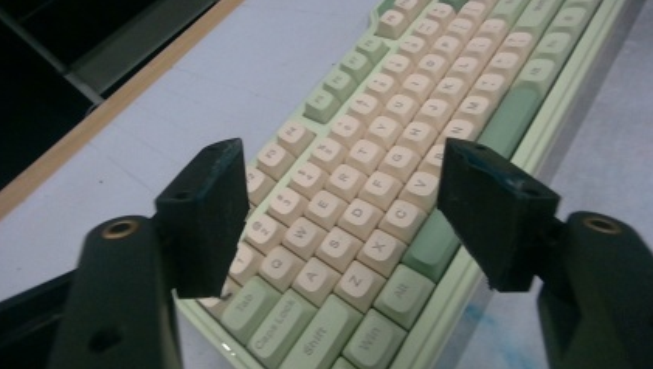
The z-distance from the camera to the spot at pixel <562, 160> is 18.0 cm.
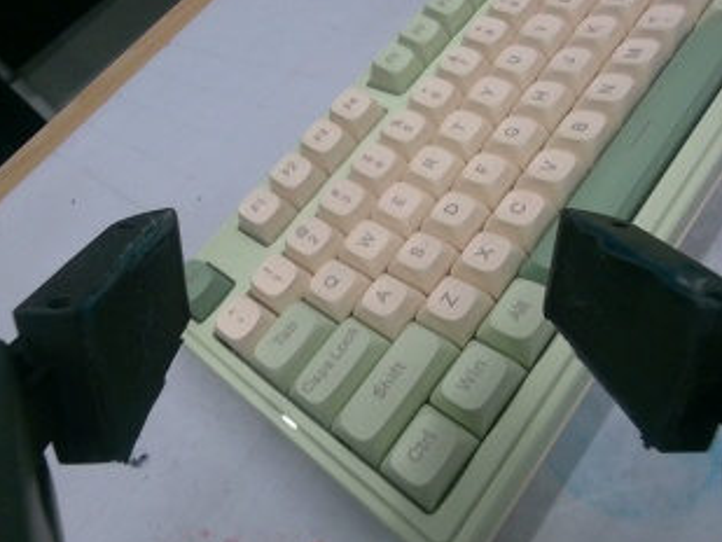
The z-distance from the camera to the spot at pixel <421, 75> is 21.5 cm.
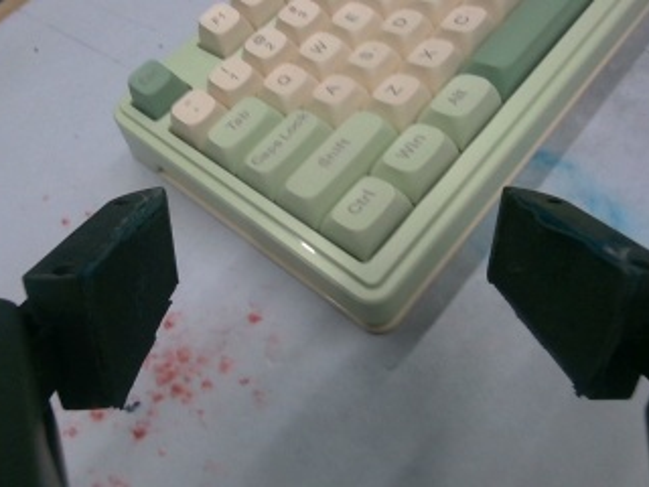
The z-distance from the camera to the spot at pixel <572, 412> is 11.3 cm.
